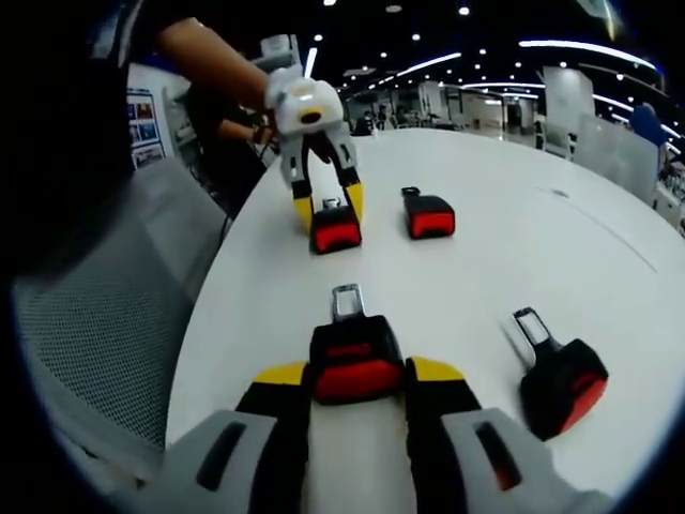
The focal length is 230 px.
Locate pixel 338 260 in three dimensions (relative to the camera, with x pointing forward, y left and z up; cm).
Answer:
(22.9, 1.3, 0.1)

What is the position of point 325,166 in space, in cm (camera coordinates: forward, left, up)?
(64.5, 7.8, 29.2)

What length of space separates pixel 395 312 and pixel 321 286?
0.236 feet

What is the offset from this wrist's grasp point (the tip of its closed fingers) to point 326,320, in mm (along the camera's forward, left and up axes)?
(42, 23, 17)

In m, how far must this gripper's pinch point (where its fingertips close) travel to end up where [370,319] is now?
0.03

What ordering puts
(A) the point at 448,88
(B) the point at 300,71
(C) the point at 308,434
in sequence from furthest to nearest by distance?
(A) the point at 448,88, (B) the point at 300,71, (C) the point at 308,434

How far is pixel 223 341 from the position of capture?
6.38 inches

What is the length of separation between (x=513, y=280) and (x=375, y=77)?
6957 millimetres

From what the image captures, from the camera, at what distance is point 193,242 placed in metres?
0.28

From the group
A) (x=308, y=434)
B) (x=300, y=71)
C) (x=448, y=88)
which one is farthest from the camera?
(x=448, y=88)

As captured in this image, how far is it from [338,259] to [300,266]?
4.1cm

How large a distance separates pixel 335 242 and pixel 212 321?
0.15 meters

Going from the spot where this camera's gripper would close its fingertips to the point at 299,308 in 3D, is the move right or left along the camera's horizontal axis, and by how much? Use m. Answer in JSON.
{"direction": "left", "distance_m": 0.048}

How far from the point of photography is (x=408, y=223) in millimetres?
247

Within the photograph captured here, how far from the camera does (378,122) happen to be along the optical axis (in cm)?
525.7

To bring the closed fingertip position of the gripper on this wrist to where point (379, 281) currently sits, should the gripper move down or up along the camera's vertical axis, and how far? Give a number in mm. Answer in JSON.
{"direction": "up", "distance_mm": 45}

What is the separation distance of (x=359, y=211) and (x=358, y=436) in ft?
0.77

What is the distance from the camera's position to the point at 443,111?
4.67 meters

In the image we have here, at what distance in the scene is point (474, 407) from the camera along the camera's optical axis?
0.06m

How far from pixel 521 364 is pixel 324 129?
0.30 m

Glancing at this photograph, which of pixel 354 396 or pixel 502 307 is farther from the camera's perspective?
pixel 502 307

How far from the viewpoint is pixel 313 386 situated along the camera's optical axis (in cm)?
10.4

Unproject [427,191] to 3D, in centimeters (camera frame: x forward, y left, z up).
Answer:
(34.8, -12.6, 11.8)

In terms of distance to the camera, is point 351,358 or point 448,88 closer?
point 351,358

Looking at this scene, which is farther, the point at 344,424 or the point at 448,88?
the point at 448,88

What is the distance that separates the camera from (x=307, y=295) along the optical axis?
7.67 inches

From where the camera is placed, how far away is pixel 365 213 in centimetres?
31.0
